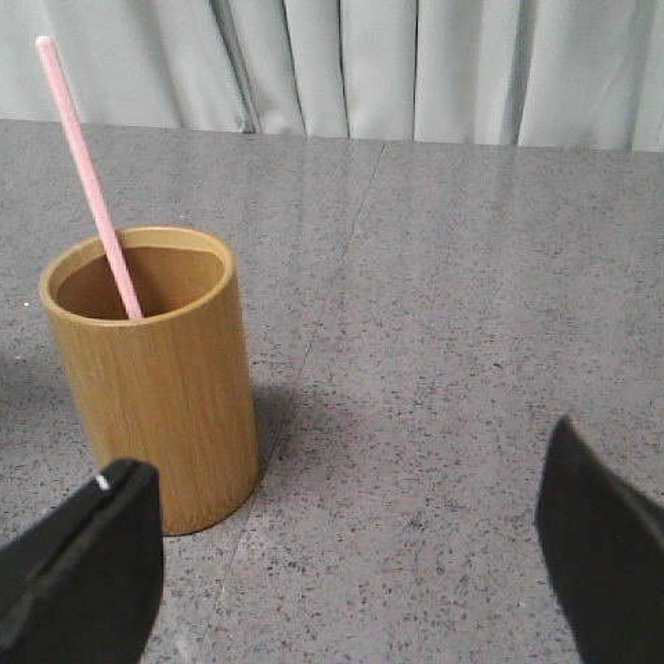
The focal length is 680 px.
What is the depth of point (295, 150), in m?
0.723
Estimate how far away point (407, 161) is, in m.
0.692
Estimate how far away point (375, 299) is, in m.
0.499
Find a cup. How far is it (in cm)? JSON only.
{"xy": [159, 381], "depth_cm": 28.3}
